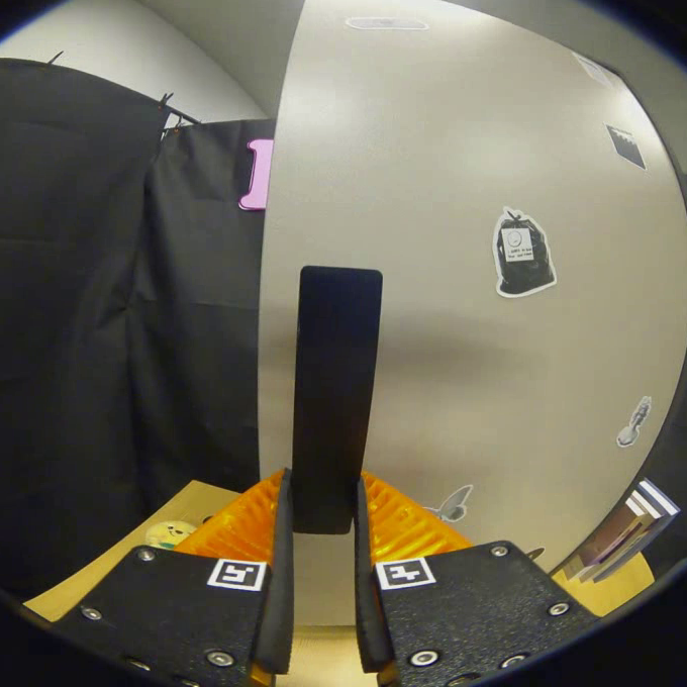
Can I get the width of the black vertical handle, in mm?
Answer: 29 mm
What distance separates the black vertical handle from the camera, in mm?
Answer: 125 mm
